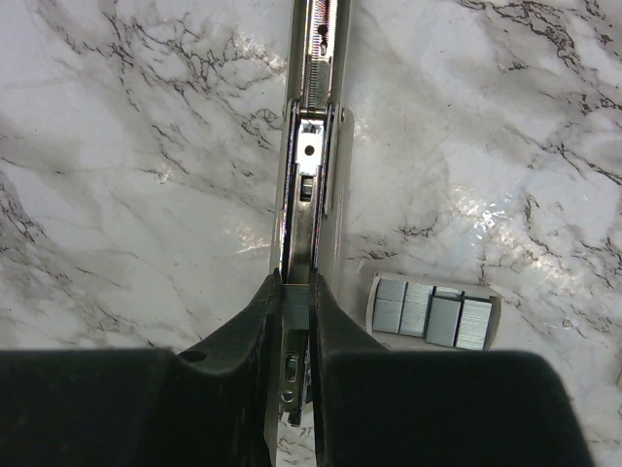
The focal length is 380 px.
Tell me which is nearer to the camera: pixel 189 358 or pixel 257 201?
pixel 189 358

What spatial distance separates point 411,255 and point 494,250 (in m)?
0.038

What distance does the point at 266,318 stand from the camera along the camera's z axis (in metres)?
0.100

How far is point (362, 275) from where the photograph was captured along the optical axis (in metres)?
0.188

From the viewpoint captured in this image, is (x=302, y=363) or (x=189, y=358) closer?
(x=189, y=358)

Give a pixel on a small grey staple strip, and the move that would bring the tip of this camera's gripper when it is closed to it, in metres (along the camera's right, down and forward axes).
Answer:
[294,304], offset (-0.002, 0.008, 0.006)

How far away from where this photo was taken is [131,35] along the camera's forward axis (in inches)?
7.26

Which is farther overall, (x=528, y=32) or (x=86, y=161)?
(x=86, y=161)

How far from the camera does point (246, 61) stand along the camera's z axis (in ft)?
0.589

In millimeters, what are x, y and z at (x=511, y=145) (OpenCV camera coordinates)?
(89, -41, 171)

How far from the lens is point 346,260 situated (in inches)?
7.38

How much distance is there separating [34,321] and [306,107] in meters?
0.195

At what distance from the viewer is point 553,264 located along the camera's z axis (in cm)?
17.6

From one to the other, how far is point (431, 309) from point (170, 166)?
14.5 centimetres

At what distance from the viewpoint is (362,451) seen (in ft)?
0.097

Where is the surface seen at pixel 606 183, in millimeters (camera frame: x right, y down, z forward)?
(131, -23, 168)

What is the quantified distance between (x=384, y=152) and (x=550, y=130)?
2.89 inches

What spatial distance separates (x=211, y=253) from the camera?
19.6cm
